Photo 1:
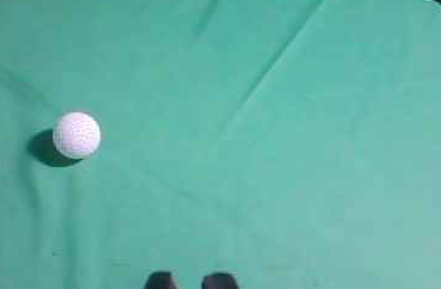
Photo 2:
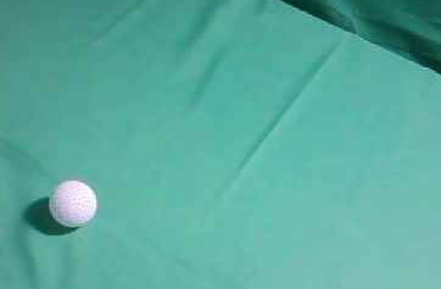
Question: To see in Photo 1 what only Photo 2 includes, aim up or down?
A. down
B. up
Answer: B

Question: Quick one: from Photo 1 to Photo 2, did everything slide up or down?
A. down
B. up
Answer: A

